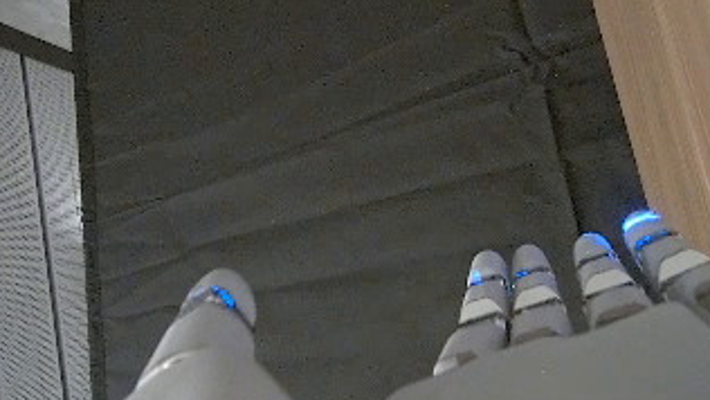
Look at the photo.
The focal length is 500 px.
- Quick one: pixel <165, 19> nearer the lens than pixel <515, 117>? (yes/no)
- No.
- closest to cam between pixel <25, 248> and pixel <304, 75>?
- Pixel <304, 75>.
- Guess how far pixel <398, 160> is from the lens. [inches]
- 26.7 inches.
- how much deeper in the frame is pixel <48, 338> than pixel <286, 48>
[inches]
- 31.3 inches.
